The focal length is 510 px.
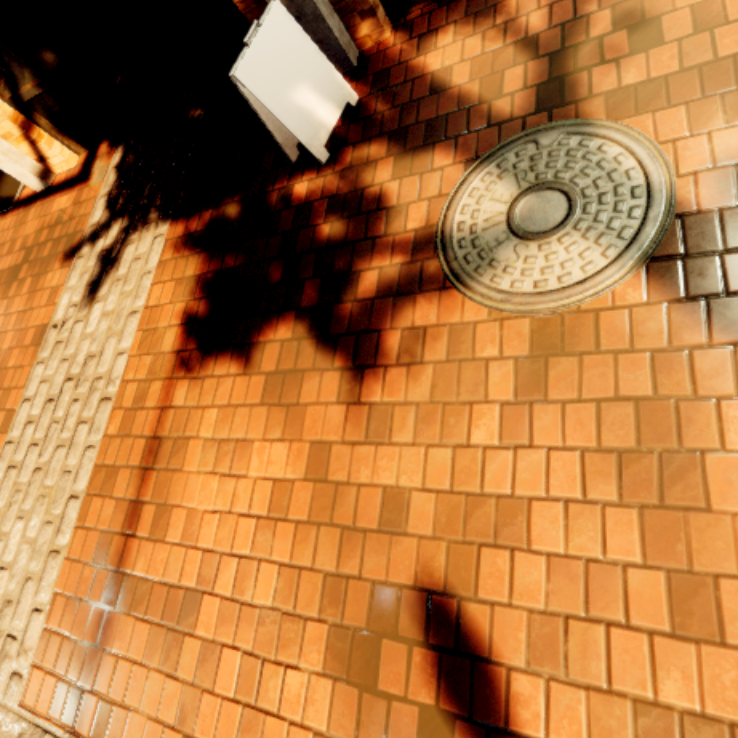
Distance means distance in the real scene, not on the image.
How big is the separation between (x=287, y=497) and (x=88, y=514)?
157cm

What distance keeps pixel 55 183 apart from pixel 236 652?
17.8ft

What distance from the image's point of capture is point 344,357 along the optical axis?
271 centimetres

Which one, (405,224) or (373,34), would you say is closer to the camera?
(405,224)

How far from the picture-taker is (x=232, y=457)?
2860 millimetres

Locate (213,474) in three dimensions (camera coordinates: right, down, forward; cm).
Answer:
(-87, 59, 287)

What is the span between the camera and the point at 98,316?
4042 mm

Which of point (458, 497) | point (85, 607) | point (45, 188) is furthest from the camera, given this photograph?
point (45, 188)

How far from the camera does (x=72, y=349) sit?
405 cm

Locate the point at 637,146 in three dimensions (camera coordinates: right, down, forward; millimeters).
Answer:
(1191, -991, 2274)

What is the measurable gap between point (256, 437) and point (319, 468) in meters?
0.47

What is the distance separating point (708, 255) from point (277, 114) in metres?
2.40

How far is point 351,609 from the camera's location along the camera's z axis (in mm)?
2229

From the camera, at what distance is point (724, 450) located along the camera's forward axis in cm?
180

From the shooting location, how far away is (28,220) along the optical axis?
5539 mm

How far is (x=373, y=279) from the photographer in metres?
2.80

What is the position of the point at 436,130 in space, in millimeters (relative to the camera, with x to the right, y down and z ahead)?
(394, -1411, 2985)

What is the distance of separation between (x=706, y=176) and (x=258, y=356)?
2.36 meters

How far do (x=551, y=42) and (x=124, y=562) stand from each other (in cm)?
380

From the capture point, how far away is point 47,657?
3015 mm

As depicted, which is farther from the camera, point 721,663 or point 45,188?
point 45,188

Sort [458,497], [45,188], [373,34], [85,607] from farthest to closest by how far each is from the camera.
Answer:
[45,188]
[373,34]
[85,607]
[458,497]

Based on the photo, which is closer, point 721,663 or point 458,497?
point 721,663
